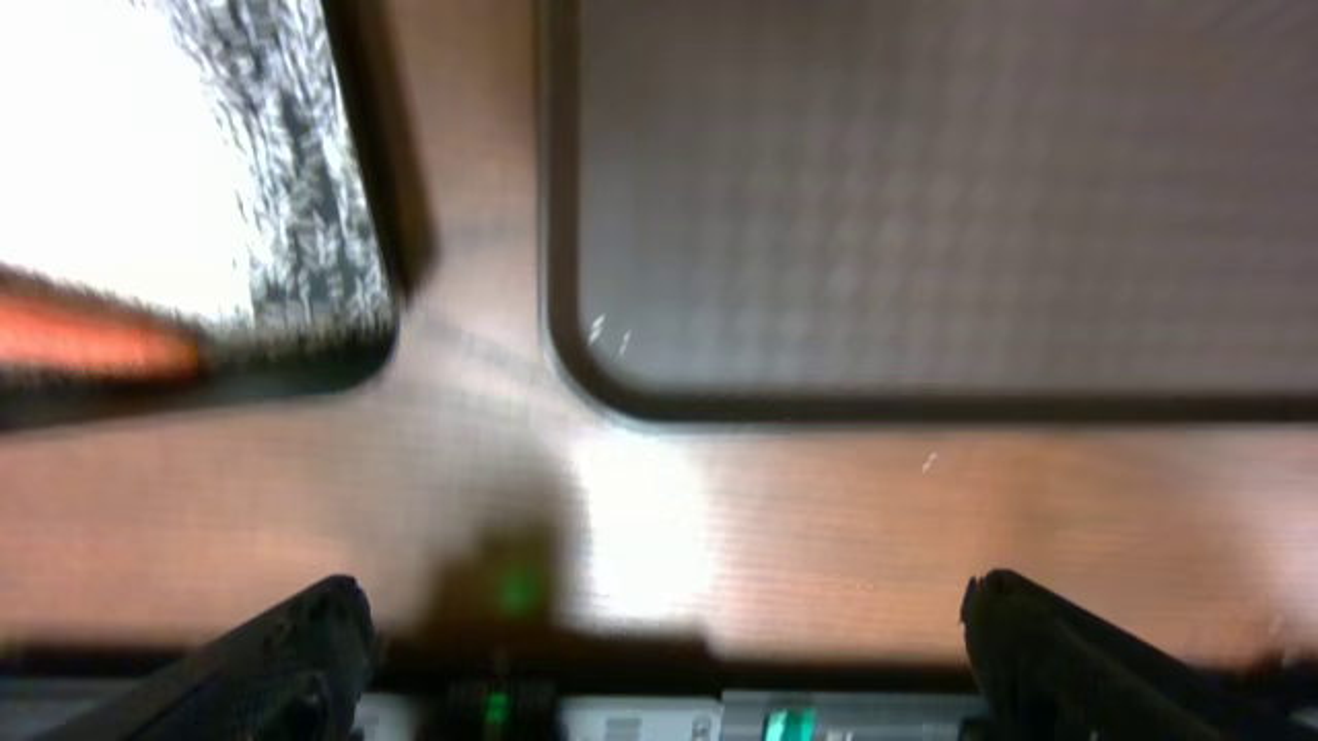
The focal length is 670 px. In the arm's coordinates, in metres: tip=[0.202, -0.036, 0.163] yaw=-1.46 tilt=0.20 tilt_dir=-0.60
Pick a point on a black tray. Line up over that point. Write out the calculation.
Black tray: pixel (940, 213)
Spot straight below the gripper: (603, 325)
Offset right in the image ~ 0.133 m
Offset up in the image ~ 0.044 m
Image right, in the arm's axes = (cos(yaw), sin(yaw)) = (cos(-1.46), sin(-1.46)) = (0.111, -0.994)
Image up, in the arm's axes = (-sin(yaw), cos(yaw)) = (0.994, 0.111)
Move = offset right * image right + offset up * image up = 0.133 * (0.111, -0.994) + 0.044 * (0.994, 0.111) = (0.058, -0.127) m
Goal = tip + move = (0.202, -0.036) + (0.058, -0.127) = (0.260, -0.163) m
Length of the move = sqrt(0.058**2 + (-0.127)**2) = 0.140 m
Lined up before the move (within 0.02 m)? 0.140 >= 0.02, so no
